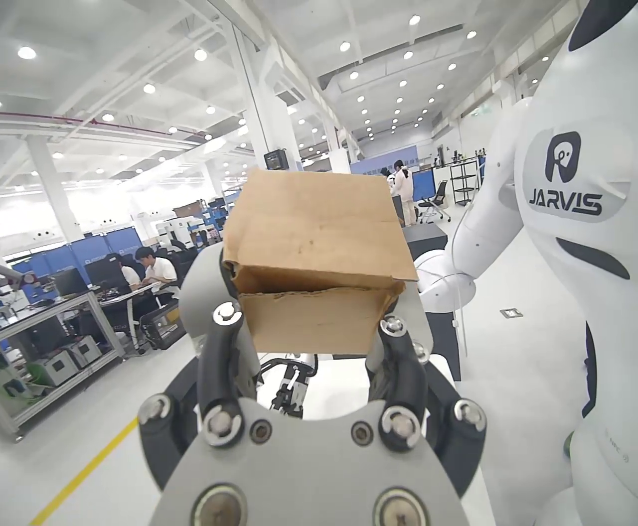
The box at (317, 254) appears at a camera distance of 4 inches.
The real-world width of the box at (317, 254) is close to 3 inches.
